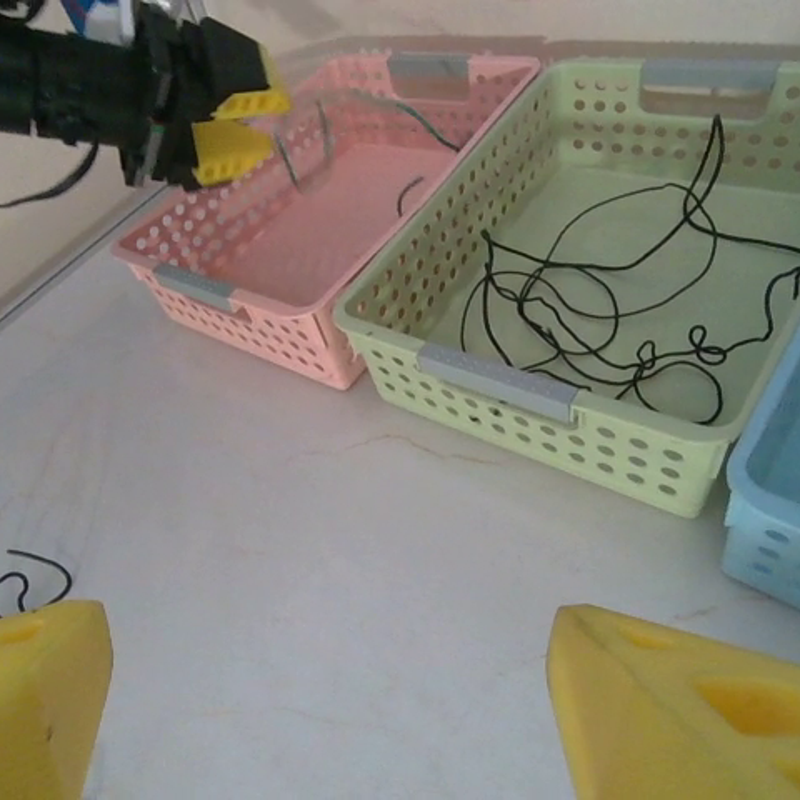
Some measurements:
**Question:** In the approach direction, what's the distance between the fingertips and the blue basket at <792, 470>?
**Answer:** ~199 mm

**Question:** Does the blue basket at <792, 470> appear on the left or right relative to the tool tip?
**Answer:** right

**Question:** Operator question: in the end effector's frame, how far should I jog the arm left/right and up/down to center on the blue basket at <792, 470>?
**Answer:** right by 226 mm, down by 100 mm

